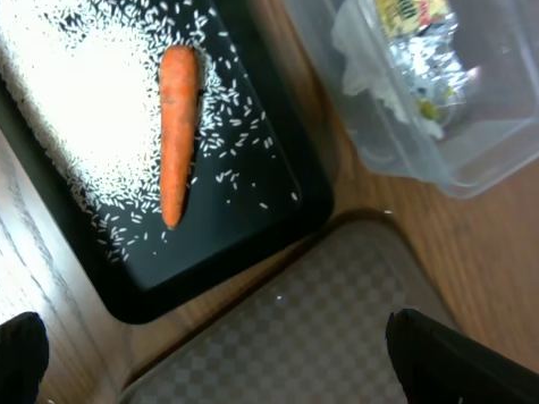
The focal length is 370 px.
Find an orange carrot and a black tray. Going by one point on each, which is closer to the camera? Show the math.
Orange carrot: pixel (176, 131), depth ≈ 26.5 cm
Black tray: pixel (224, 257), depth ≈ 30.3 cm
Comparison: 26.5 < 30.3
Answer: orange carrot
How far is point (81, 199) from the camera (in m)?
0.281
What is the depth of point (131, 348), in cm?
30.3
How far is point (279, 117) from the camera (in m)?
0.280
